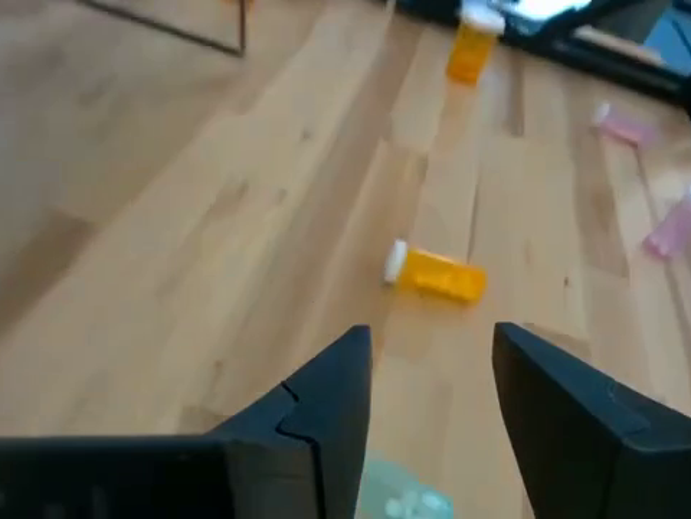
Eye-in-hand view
**Question:** If a detector's box for the small teal bottle at 395,498 landed squarely on the pink bottle at 690,214, is the box displaced to the right or left of where it belongs?
**Answer:** Right.

**Question:** Plotting raw top-origin pixel (x, y) centers on a standard y-up chart, which point sits nearer the chart's bottom, the pink bottle at 690,214 or the small teal bottle at 395,498?
**Answer:** The pink bottle.

**Question:** If a line-scan sensor read this frame column by column starting from the right edge, which would it capture first, the orange bottle at 423,271 or the pink bottle at 690,214?
**Answer:** The pink bottle.

**Question:** Reading the picture upward from its lower edge, which comes last, the small teal bottle at 395,498 or the orange bottle at 423,271?
**Answer:** The orange bottle.

**Question:** If the camera faces along -z, as in OpenGL, which would have the smaller z coordinate, the small teal bottle at 395,498 or the pink bottle at 690,214?
**Answer:** The pink bottle.

